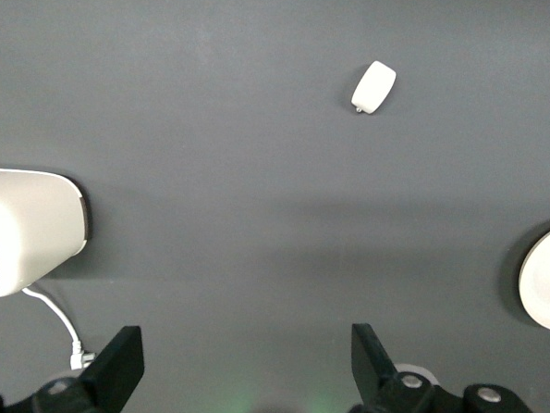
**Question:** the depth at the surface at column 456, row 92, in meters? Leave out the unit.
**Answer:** 0.499

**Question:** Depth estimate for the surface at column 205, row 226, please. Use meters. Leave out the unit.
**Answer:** 0.558

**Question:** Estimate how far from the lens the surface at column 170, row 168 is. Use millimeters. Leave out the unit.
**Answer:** 534

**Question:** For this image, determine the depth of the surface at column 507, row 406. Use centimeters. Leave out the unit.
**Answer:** 9.2

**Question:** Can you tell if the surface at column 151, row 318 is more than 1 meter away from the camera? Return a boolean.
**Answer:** False

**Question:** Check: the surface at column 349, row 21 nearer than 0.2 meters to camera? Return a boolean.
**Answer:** False

